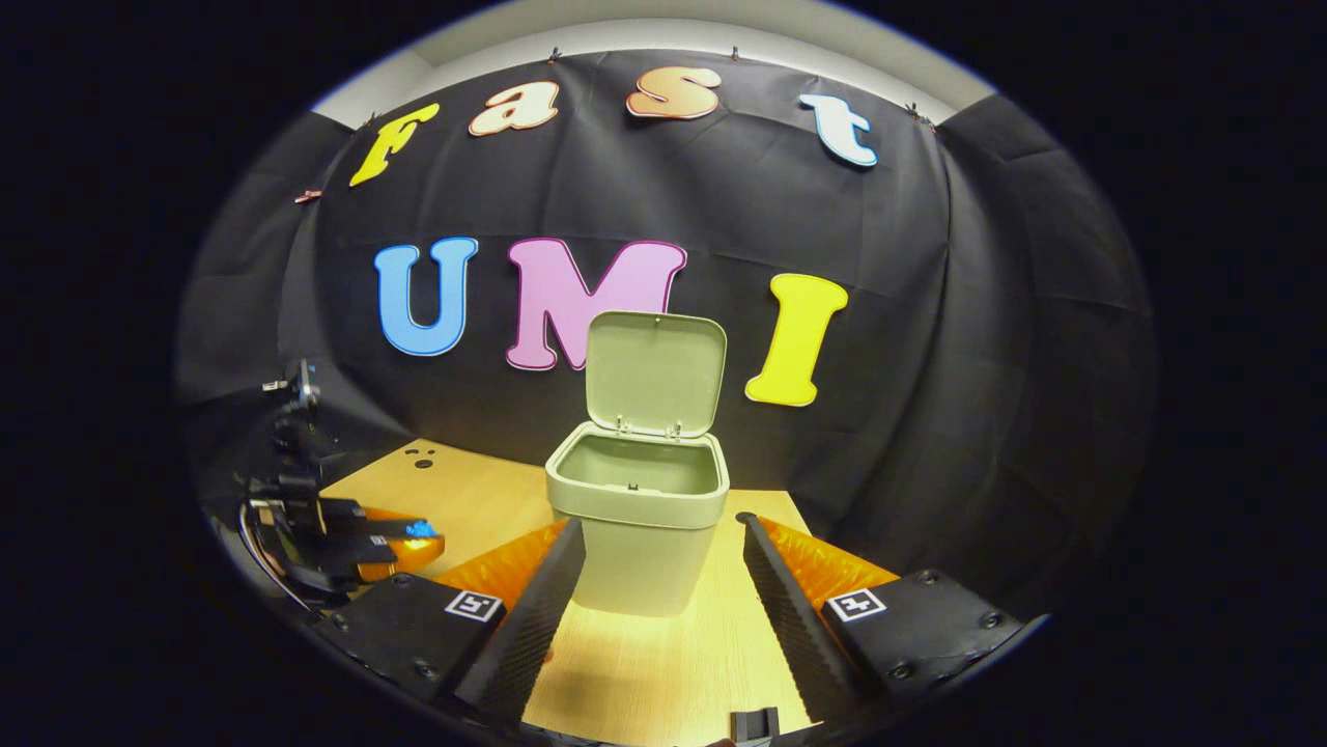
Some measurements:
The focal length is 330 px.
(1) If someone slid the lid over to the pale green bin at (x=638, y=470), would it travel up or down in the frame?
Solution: down
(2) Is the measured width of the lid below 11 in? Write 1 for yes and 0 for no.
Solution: 1
